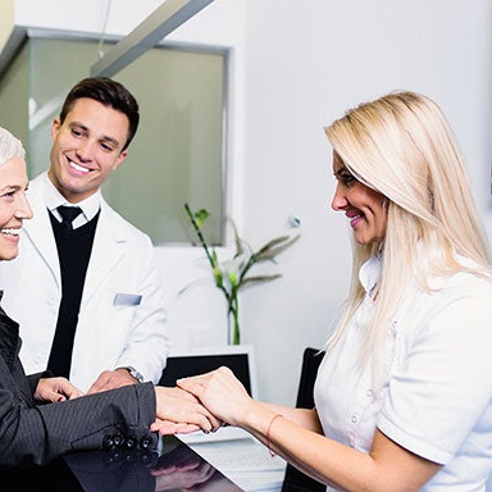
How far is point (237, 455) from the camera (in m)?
2.178
